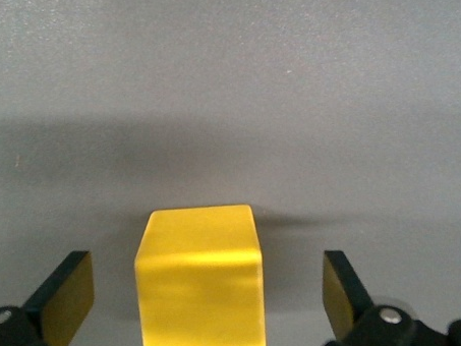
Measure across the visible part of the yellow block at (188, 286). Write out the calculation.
Physical size ~ 4.7 cm
Opposite edges: (137, 290), (261, 281)
Apparent size = sqrt((261 - 137)**2 + (290 - 281)**2) = 124 px
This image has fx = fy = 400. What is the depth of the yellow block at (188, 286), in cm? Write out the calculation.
Depth = focal length * physical size / apparent size = 400 * 4.7 / 124 = 15.2 cm
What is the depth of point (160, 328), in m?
0.150
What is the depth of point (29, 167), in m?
0.192
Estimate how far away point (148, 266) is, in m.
0.146
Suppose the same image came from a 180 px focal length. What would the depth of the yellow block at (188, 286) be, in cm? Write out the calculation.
Depth = focal length * physical size / apparent size = 180 * 4.7 / 124 = 6.8 cm
